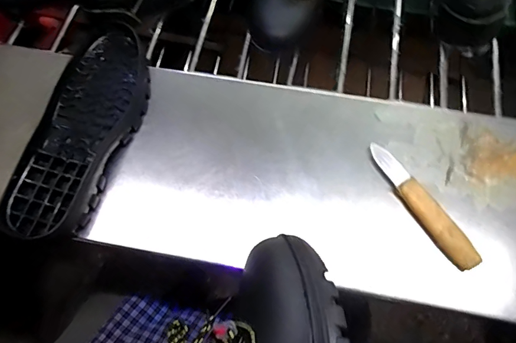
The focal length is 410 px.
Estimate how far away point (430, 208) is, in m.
0.441
